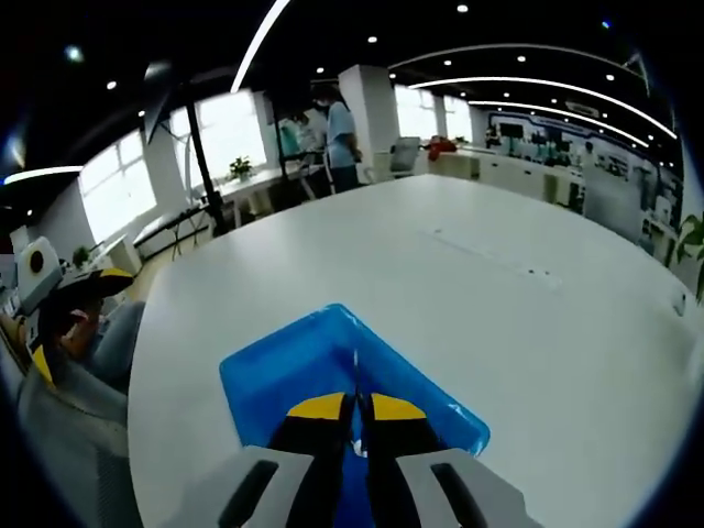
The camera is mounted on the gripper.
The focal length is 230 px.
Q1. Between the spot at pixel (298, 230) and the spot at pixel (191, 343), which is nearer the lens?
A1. spot at pixel (191, 343)

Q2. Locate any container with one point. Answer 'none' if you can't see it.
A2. (285, 363)

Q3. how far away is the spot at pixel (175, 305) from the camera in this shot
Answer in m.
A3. 0.334

